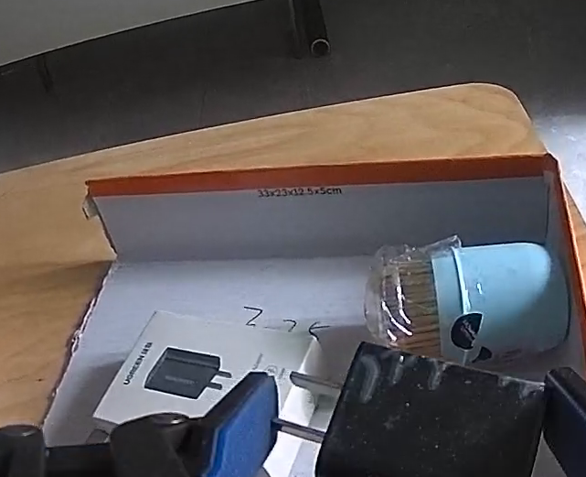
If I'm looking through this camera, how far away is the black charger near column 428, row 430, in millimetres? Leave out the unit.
117
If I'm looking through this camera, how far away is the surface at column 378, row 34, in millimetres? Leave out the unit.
1364
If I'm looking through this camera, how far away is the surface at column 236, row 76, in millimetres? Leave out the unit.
1346
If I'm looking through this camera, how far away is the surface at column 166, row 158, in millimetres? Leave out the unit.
432
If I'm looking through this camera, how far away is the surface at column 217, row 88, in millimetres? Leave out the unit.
1319
